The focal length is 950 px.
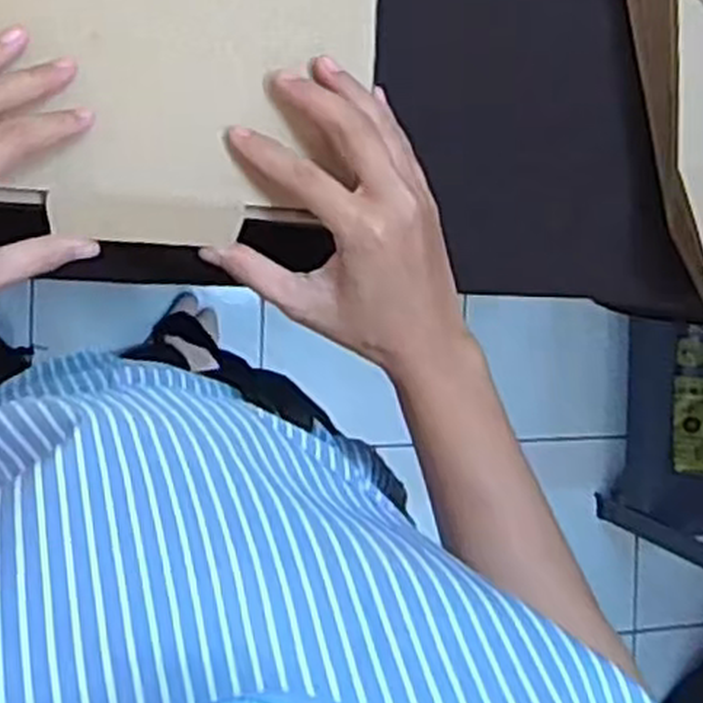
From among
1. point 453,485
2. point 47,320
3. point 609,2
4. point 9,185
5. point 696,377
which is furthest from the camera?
point 696,377

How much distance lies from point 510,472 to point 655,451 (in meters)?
1.04

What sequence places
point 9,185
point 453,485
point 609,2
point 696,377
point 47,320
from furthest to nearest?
point 696,377 → point 47,320 → point 609,2 → point 453,485 → point 9,185

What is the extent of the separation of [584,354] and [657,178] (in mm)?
911

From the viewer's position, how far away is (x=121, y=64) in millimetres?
399

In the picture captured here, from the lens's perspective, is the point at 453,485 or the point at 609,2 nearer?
the point at 453,485

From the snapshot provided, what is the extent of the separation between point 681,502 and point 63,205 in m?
1.21

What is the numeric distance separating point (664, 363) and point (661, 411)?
0.07 metres

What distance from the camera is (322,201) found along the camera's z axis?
396 millimetres

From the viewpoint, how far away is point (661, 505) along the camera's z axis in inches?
55.83

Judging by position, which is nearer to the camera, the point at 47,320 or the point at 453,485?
the point at 453,485

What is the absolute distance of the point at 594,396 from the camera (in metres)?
1.48

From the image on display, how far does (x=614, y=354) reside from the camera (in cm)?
144.9

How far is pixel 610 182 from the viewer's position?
56.8cm

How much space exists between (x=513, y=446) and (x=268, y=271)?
0.448 feet

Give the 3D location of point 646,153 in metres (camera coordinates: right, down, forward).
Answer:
(0.180, -0.121, 0.576)

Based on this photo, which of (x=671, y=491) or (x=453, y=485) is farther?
(x=671, y=491)

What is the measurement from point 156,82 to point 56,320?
2.814 feet

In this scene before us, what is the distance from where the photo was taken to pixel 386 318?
16.25 inches

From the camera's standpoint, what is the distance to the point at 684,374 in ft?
4.53

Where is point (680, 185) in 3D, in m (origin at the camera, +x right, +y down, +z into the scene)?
(0.189, -0.096, 0.547)

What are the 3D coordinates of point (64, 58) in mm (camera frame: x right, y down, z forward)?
(-120, -122, 383)

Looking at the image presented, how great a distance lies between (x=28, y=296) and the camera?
1.20 meters
